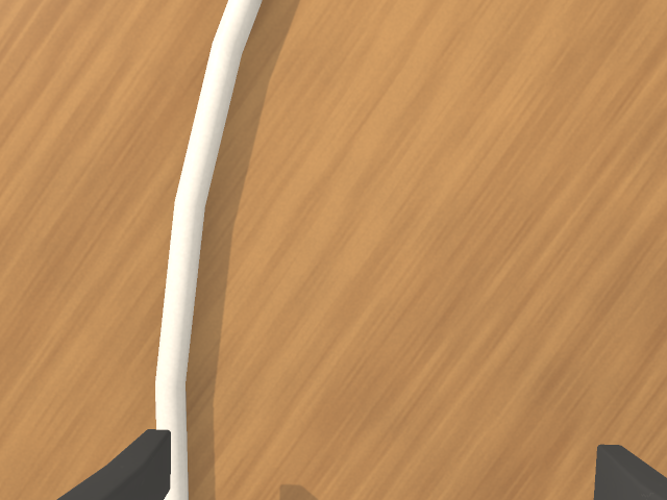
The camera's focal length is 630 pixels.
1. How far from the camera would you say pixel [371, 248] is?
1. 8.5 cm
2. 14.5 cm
2.
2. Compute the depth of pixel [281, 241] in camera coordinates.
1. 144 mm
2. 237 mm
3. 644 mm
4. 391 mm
1.
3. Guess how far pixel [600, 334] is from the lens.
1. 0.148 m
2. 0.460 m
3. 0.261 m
1.
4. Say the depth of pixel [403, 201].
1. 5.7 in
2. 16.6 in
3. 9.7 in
1.
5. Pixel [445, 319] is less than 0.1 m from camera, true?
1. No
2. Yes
1.
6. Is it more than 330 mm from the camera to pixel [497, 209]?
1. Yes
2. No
2.
